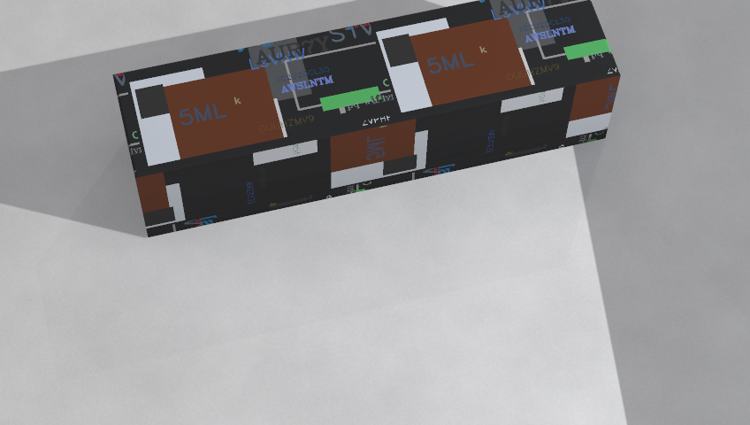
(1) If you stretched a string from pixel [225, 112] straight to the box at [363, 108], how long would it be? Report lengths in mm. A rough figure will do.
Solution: 48
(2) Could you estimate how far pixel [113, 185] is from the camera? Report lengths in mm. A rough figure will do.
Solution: 628
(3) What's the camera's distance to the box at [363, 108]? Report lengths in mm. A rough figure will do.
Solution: 594
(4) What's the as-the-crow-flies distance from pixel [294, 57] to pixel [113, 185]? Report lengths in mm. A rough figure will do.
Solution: 85
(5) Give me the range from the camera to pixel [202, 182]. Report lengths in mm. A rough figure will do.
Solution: 594
